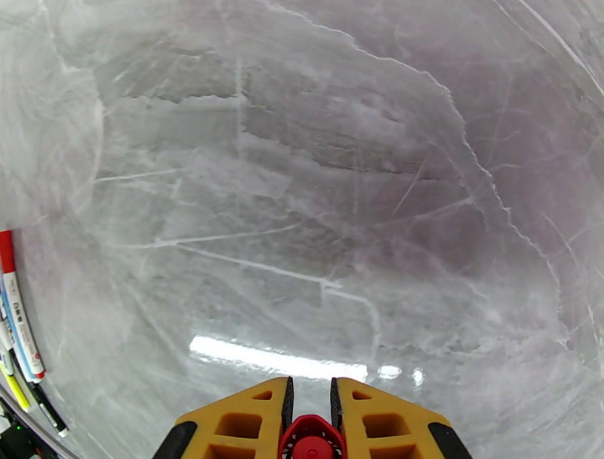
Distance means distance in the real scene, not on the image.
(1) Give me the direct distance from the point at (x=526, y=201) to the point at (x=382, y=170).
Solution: 74 millimetres
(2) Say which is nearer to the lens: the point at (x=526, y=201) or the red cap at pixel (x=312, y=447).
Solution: the red cap at pixel (x=312, y=447)
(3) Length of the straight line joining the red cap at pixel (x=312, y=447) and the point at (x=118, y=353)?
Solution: 173 millimetres
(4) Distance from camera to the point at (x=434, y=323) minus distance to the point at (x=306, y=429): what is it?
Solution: 72 millimetres
